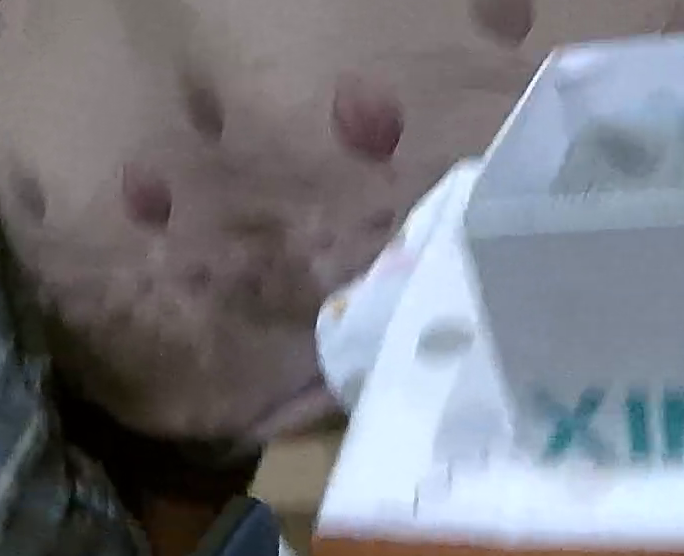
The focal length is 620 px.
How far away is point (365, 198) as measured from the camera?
1.935ft

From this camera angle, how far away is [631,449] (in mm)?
205

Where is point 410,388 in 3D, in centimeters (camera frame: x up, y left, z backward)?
(-5.5, -3.3, -30.2)

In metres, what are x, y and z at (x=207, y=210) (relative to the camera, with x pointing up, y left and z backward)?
(0.072, 0.146, -0.651)

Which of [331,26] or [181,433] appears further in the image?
[181,433]

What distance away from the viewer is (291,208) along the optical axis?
0.609 metres

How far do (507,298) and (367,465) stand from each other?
4.67 inches

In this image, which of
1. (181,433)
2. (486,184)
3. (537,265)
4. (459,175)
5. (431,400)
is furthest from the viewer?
(181,433)

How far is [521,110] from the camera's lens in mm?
264

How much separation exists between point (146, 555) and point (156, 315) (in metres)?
0.434

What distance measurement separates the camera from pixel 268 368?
2.408 ft

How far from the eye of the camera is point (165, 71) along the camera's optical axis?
56.2 centimetres

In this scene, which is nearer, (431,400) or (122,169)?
(431,400)

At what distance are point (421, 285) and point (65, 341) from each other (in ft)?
2.288

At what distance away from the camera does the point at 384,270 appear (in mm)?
540

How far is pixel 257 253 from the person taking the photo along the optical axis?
25.93 inches

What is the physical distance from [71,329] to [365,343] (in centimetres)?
49.5

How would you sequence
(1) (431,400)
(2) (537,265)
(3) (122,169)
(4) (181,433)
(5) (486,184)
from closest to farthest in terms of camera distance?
(2) (537,265), (5) (486,184), (1) (431,400), (3) (122,169), (4) (181,433)

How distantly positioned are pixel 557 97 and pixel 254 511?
31.3 cm

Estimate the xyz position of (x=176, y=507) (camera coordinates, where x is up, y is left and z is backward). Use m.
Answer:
(-0.395, 0.316, -1.033)

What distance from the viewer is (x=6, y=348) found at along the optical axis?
0.838 meters

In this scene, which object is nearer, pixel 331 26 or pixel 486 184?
pixel 486 184

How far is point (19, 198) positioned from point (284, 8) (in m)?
0.406
